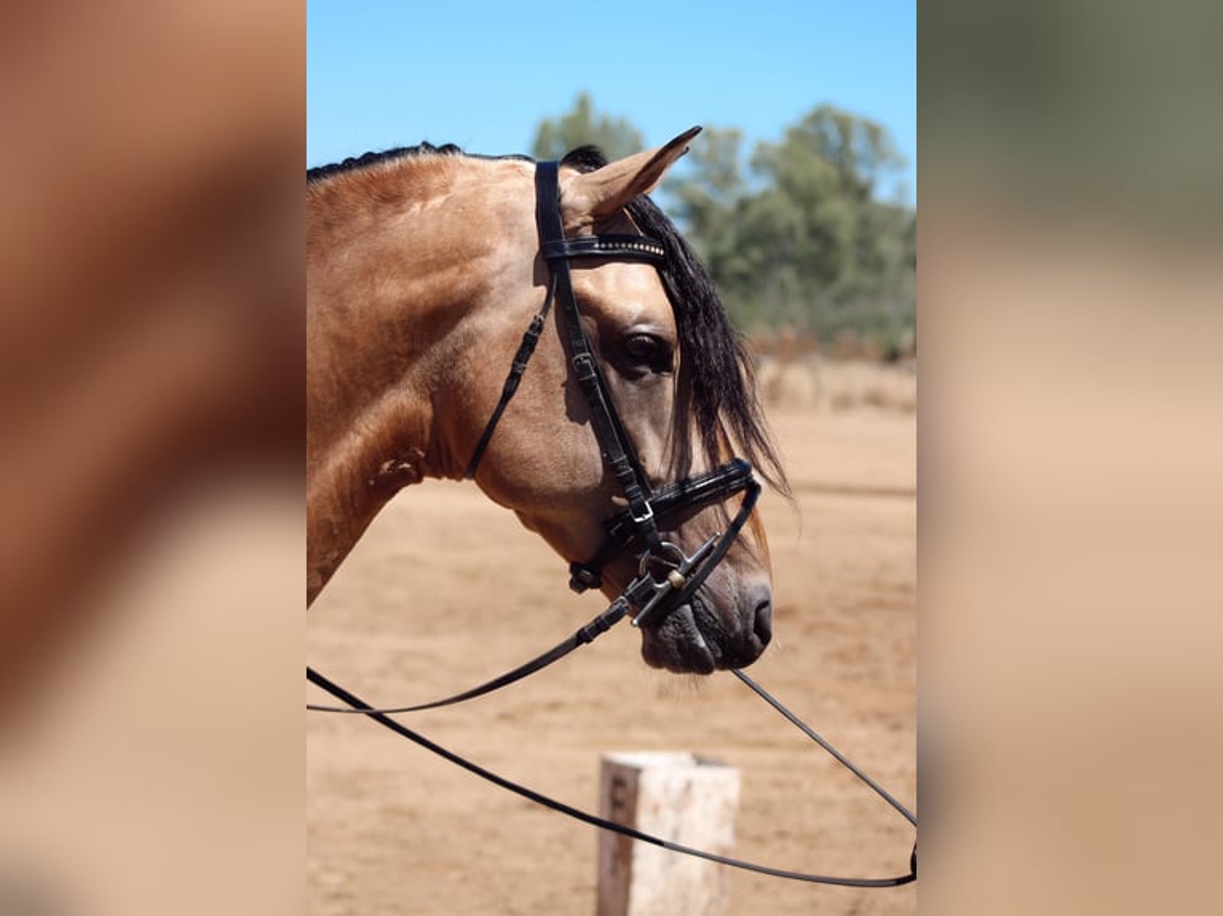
(1) Looking at the picture, what's the actual width of the horse at x=556, y=420? I need it in meters. Digits only.
Solution: 0.67
(2) For this image, determine the depth of the horse at x=556, y=420. I need it in meters. Digits only.
Solution: 2.18
